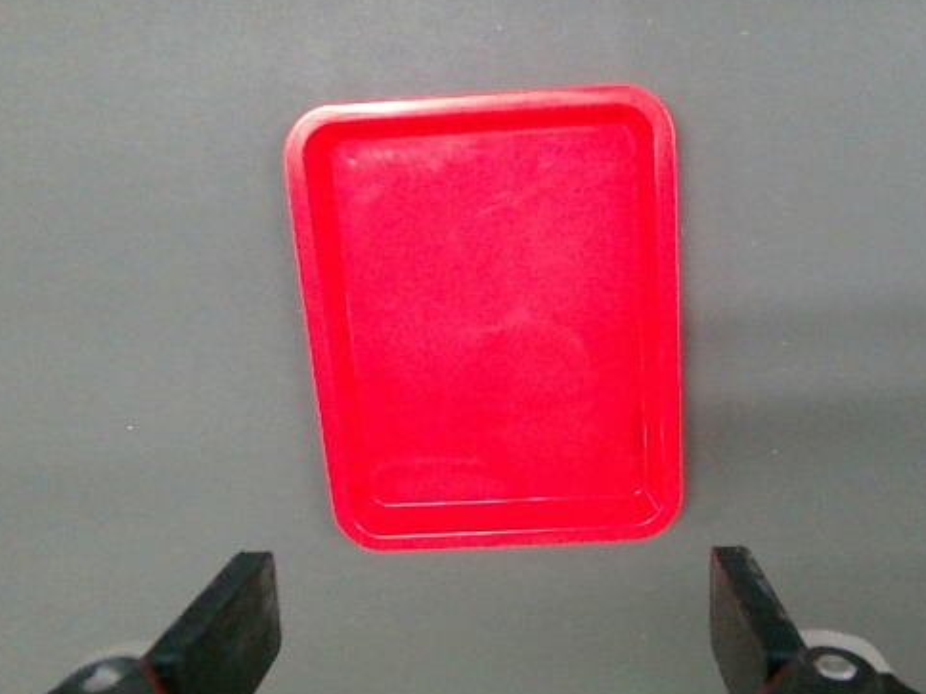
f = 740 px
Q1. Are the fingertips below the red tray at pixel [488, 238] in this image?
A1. Yes.

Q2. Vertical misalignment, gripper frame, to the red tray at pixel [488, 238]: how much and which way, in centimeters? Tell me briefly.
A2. Jog 8.7 centimetres up.

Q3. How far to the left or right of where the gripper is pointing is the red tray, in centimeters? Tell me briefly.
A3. Probably 3.0 centimetres to the left.

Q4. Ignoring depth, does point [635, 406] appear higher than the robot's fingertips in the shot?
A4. Yes.

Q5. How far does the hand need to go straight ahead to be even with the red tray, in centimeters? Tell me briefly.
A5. Close to 38.4 centimetres.

